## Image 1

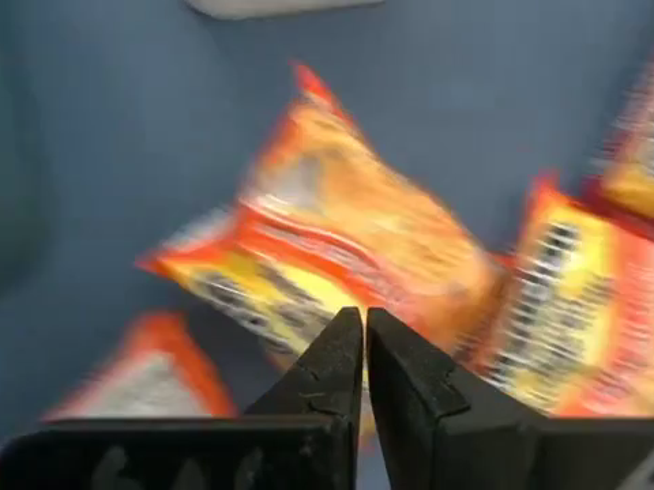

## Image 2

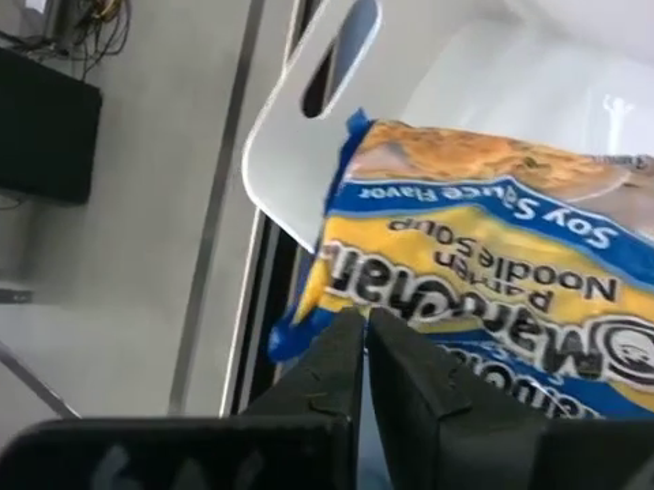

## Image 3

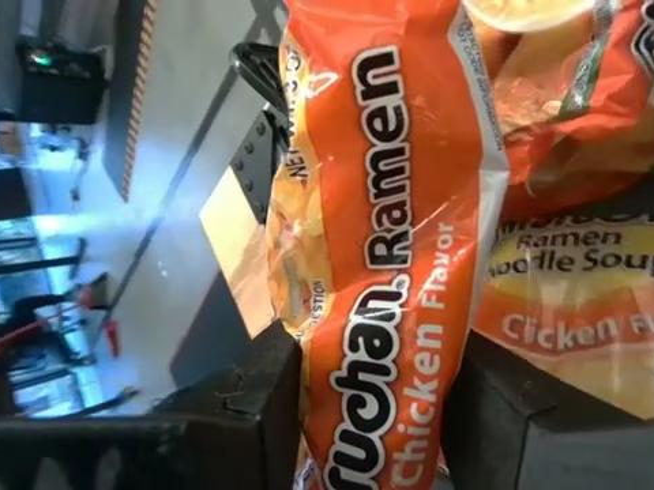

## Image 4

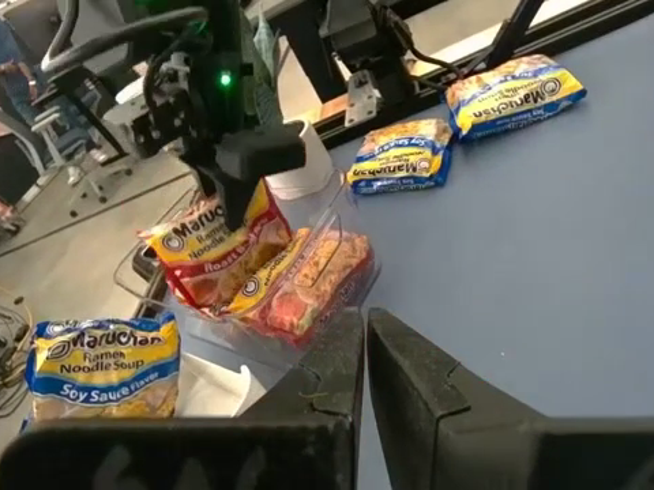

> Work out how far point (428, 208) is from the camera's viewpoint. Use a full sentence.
Point (428, 208) sits 46.8 centimetres from the camera.
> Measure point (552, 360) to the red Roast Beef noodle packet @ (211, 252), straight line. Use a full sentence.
The distance separating point (552, 360) and the red Roast Beef noodle packet @ (211, 252) is roughly 30.3 centimetres.
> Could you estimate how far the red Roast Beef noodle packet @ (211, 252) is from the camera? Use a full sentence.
The depth of the red Roast Beef noodle packet @ (211, 252) is 42.8 centimetres.
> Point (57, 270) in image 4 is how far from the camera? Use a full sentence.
Point (57, 270) in image 4 appears at a camera distance of 325.4 centimetres.
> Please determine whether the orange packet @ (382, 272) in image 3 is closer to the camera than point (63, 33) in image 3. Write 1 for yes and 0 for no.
1
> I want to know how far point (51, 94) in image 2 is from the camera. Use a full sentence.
Along the camera's viewing axis, point (51, 94) in image 2 is 202.9 centimetres out.
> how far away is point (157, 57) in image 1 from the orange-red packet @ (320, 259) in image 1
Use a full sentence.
Point (157, 57) in image 1 lies at a distance from the orange-red packet @ (320, 259) in image 1 of about 14.1 centimetres.
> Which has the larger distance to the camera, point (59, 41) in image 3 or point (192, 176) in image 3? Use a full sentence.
Of the two, point (59, 41) in image 3 and point (192, 176) in image 3, the farther is point (59, 41) in image 3.
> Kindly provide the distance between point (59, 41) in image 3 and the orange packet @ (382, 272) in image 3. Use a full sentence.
Point (59, 41) in image 3 and the orange packet @ (382, 272) in image 3 sit about 347.0 centimetres from each other.
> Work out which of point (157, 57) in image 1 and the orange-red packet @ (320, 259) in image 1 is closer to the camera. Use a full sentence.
From the camera's viewpoint, the closer of point (157, 57) in image 1 and the orange-red packet @ (320, 259) in image 1 is the orange-red packet @ (320, 259) in image 1.
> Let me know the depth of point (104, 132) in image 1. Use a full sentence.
The range from the camera to point (104, 132) in image 1 is 22.0 centimetres.
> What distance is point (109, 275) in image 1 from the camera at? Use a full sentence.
From where the picture was taken, point (109, 275) in image 1 is about 21.4 centimetres away.
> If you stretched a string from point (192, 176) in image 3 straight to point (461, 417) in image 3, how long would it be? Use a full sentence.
Measured in 3D, the distance from point (192, 176) in image 3 to point (461, 417) in image 3 is 216.9 centimetres.
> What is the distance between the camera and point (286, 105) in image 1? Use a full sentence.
The distance between the camera and point (286, 105) in image 1 comes out to 22.8 centimetres.
